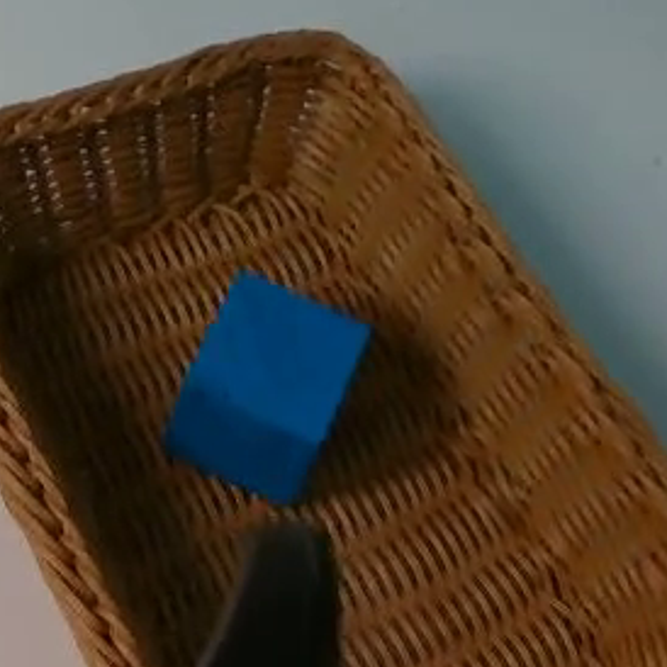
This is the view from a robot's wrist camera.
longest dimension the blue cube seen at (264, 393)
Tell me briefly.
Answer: About 2.7 inches.
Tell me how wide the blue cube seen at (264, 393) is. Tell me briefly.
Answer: Roughly 1.9 inches.
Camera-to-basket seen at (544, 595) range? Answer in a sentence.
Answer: That's 20.6 inches.
